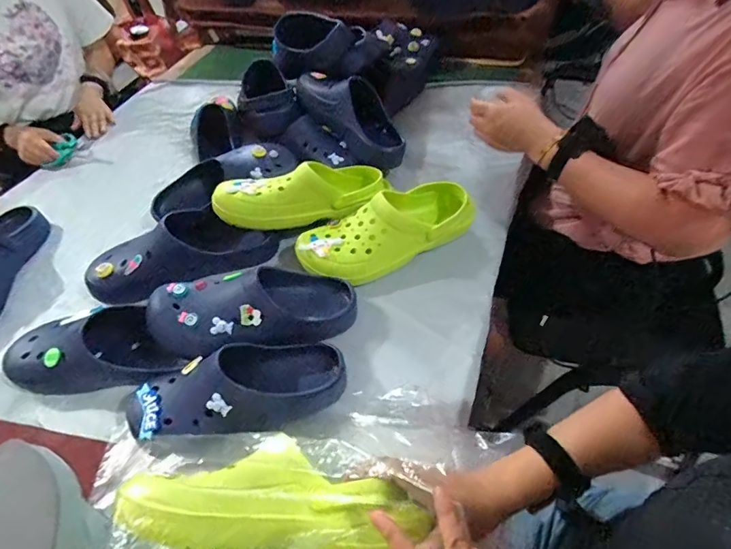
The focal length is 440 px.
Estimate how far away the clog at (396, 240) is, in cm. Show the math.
Edge pixels: (308, 272), (465, 190)
Physical span: about 27.4 cm
Apparent span = sqrt((465 - 308)^2 + (272 - 190)^2) = 177 px
Distance from the camera = focal length * physical span / apparent span = 440 * 27.4 / 177 = 68.1 cm
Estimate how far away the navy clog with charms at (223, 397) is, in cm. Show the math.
Edge pixels: (131, 396), (346, 380)
Physical span: about 26.1 cm
Apparent span = sqrt((346 - 131)^2 + (396 - 380)^2) = 216 px
Distance from the camera = focal length * physical span / apparent span = 440 * 26.1 / 216 = 53.2 cm
